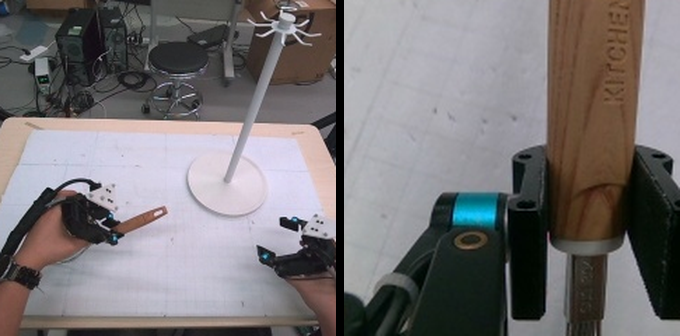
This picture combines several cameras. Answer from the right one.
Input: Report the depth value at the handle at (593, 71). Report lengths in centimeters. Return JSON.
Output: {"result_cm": 8.0}
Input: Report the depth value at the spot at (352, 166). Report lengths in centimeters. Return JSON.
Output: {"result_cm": 18.9}
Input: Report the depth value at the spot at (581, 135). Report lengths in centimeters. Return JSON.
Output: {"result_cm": 8.1}
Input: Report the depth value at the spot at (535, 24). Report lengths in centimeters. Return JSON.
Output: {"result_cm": 20.3}
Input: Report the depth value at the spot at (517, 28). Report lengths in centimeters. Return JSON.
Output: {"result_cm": 20.3}
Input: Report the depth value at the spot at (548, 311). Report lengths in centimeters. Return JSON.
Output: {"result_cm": 16.4}
